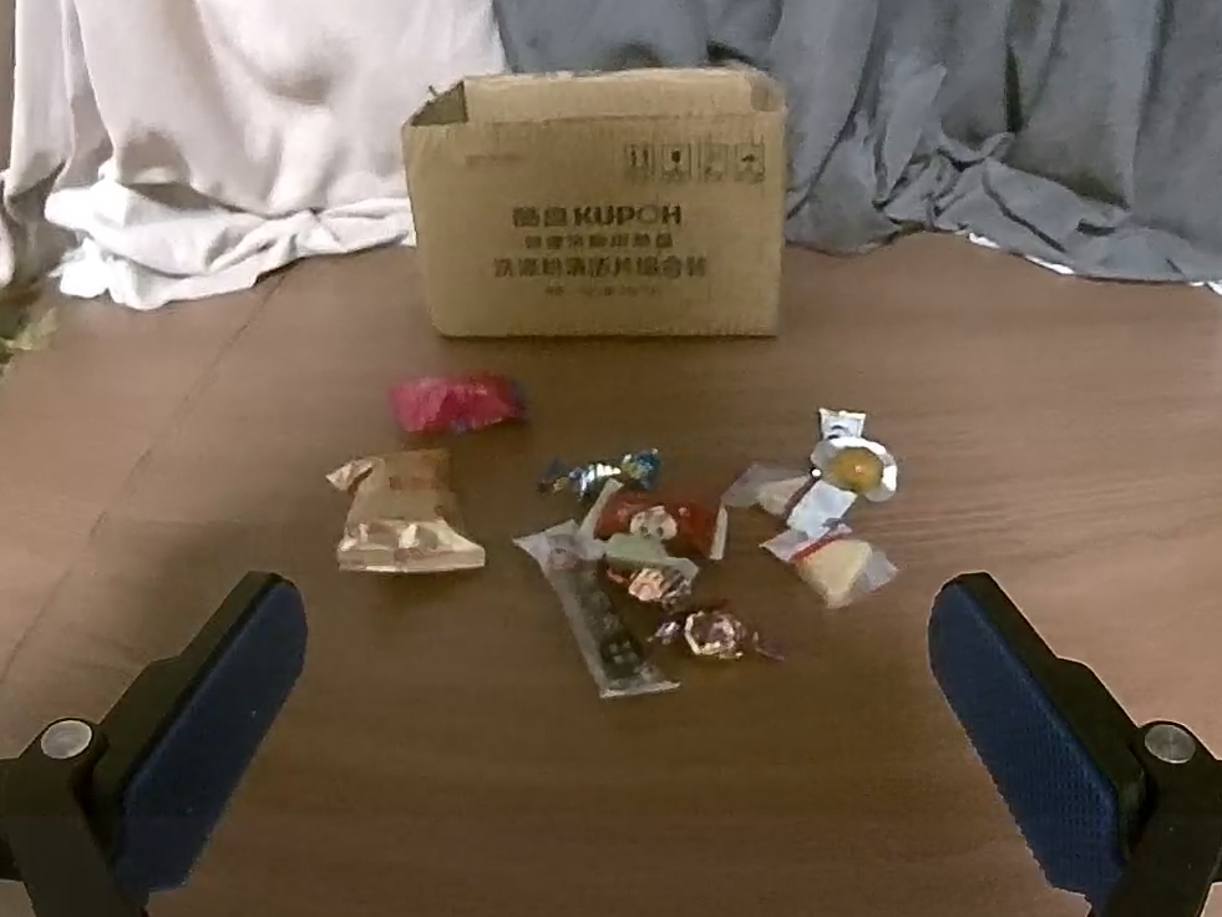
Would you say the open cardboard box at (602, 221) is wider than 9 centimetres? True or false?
True.
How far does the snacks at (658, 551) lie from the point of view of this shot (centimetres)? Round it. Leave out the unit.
34
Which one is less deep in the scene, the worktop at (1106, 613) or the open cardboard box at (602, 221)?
worktop
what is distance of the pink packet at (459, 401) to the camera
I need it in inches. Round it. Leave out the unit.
17
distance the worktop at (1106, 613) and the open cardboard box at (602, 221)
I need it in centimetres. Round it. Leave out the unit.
35
